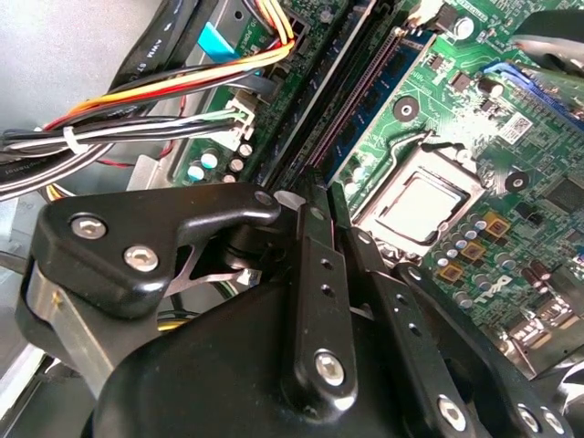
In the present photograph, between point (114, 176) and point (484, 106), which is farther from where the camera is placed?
point (114, 176)

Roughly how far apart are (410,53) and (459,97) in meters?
0.036

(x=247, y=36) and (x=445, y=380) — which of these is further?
(x=247, y=36)

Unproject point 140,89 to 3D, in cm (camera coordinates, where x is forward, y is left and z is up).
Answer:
(11.1, 4.6, 3.9)

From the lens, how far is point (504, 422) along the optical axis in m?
0.079

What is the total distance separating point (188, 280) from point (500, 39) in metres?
0.158

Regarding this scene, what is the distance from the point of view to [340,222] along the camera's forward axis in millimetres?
136

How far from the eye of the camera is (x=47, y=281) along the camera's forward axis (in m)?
0.071

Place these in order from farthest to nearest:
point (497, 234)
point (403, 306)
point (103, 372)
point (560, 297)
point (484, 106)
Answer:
point (560, 297), point (497, 234), point (484, 106), point (403, 306), point (103, 372)

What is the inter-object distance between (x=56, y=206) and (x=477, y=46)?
0.166 m

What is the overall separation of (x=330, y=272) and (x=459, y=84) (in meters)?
0.117

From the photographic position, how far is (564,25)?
0.351 feet

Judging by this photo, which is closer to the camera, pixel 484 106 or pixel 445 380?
pixel 445 380

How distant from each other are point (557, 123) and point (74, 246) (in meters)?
0.203

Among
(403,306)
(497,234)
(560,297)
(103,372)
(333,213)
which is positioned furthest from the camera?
(560,297)

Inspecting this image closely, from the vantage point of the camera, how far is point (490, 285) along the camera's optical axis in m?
0.215

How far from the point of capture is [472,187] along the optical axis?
184mm

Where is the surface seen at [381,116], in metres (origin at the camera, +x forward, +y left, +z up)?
(0.168, -0.042, 0.046)

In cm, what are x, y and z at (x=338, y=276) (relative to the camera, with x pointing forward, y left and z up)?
(9.6, -1.3, -1.6)

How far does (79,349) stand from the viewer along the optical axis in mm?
68

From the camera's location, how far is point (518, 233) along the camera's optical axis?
0.668 ft

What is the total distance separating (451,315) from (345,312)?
43mm

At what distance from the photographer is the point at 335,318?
0.080m
